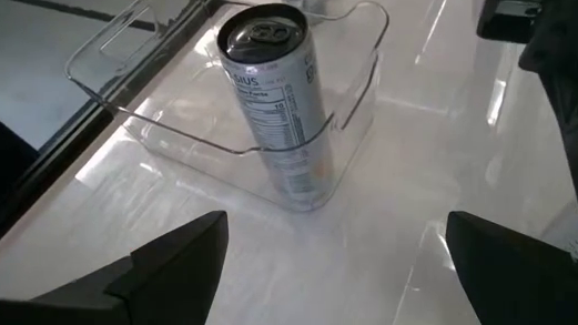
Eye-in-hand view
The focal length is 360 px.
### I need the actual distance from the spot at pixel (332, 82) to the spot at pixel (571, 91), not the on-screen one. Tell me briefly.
My estimate is 27.1 cm.

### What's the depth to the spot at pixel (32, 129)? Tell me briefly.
Approximately 197.7 cm.

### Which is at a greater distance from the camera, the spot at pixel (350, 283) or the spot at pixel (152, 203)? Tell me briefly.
The spot at pixel (152, 203) is further.

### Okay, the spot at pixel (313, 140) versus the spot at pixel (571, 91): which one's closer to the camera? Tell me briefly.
That would be the spot at pixel (571, 91).

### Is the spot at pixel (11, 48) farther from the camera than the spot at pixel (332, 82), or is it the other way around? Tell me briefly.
Looks like the spot at pixel (11, 48).

